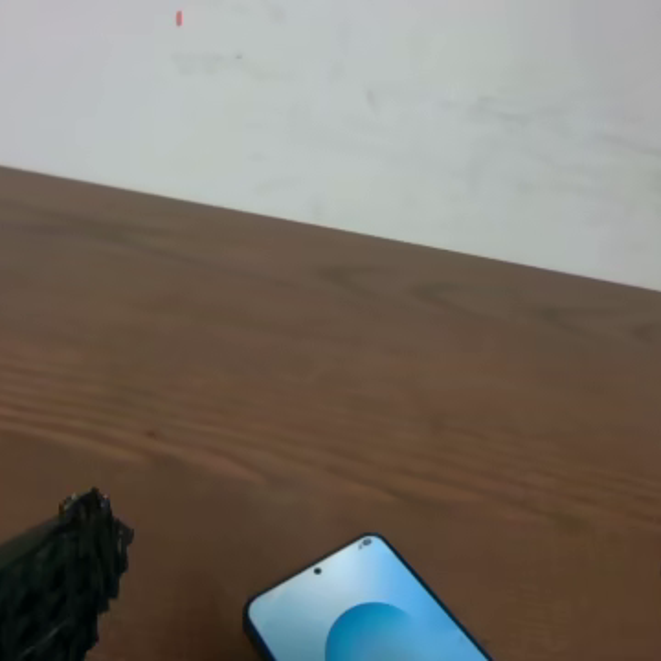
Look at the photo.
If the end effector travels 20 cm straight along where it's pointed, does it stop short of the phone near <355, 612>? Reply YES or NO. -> NO
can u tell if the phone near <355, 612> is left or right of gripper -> left
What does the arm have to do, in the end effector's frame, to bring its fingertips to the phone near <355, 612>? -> left: 1.6 cm; down: 14.6 cm; forward: 10.3 cm
